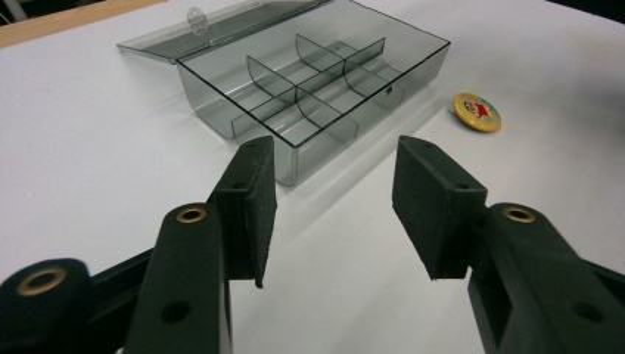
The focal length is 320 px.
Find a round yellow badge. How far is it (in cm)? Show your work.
Location: (476, 112)
Edges: (452, 100), (500, 124)
Size in the image = √((500 − 452)² + (124 − 100)²) = 54 px
Real size ≈ 4.3 cm
Depth = focal length × real size ÷ size in the image = 320 × 4.3 ÷ 54 = 25.5 cm
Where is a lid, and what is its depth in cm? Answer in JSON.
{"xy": [246, 15], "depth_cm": 37.7}
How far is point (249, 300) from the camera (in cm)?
16.6
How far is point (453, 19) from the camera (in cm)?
40.2
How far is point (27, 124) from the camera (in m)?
0.240
